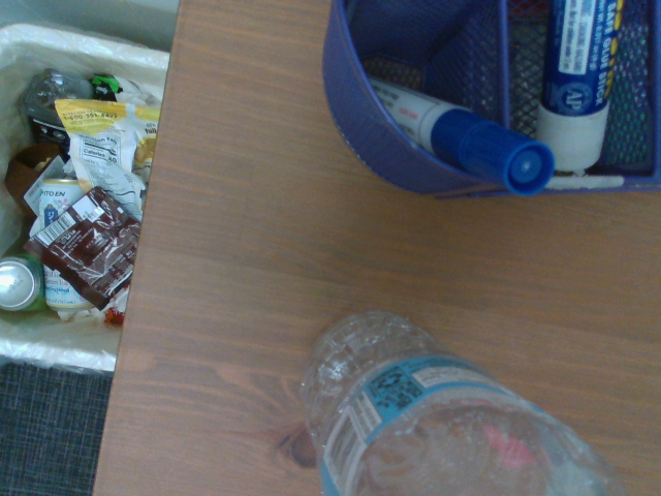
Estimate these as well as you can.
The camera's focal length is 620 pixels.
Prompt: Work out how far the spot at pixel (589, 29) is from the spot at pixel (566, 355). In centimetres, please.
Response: 16.5 cm

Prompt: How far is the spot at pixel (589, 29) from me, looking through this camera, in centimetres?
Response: 16.9 cm

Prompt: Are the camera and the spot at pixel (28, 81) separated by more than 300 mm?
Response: yes

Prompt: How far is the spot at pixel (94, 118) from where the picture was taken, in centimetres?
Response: 59.4 cm

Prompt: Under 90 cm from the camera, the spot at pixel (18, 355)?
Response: yes

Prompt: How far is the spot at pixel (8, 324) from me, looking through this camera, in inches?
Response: 25.1 in

